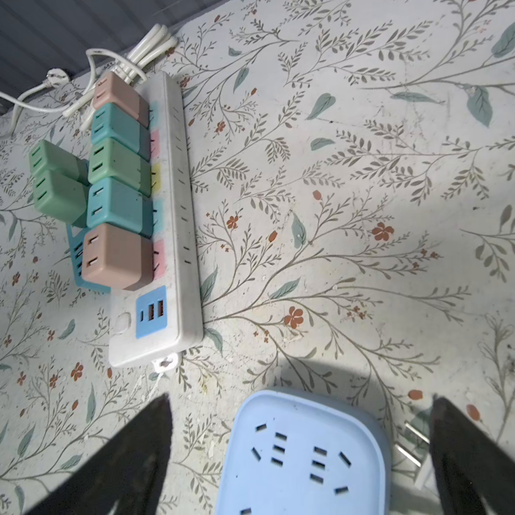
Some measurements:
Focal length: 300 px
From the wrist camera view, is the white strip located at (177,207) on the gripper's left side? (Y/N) Y
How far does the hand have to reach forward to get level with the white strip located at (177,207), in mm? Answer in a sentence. The along-axis distance from the fingertips to the white strip located at (177,207) works out to 203 mm.
